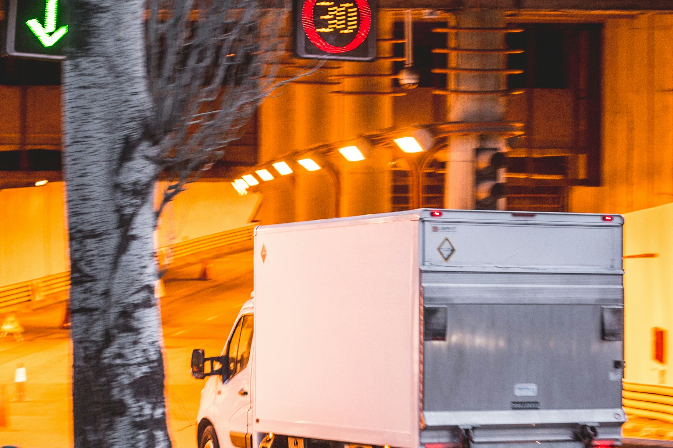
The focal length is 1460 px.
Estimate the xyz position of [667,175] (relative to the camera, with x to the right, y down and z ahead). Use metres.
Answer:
(5.47, -0.81, 24.02)

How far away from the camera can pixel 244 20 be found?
30.0ft

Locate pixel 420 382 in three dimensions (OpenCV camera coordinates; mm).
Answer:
(775, 1464, 13417)

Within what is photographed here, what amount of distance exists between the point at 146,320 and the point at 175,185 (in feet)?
3.36

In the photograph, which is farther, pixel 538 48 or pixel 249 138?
pixel 249 138

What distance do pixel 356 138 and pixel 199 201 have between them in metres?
34.5

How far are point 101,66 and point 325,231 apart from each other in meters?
7.96

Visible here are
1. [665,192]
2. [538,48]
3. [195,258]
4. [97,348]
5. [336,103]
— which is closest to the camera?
[97,348]

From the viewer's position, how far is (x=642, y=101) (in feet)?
82.7

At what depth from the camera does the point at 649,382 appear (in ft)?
81.4

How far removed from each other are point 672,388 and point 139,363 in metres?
17.8

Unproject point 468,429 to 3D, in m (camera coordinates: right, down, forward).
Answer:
(1.24, 1.92, 13.54)

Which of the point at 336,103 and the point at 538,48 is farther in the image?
the point at 336,103

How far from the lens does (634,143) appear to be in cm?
2562

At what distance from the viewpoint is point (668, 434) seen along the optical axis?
2379 cm

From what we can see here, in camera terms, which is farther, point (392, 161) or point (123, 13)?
point (392, 161)

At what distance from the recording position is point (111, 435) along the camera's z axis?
735 cm

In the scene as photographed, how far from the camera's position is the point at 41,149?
111 feet

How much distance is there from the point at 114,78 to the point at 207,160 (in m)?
1.25

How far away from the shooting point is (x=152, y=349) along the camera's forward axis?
24.5 feet

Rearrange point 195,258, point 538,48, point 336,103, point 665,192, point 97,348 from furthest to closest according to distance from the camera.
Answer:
point 195,258
point 336,103
point 538,48
point 665,192
point 97,348

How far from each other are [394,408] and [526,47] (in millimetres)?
16940

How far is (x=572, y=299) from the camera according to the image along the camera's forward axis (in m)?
14.1
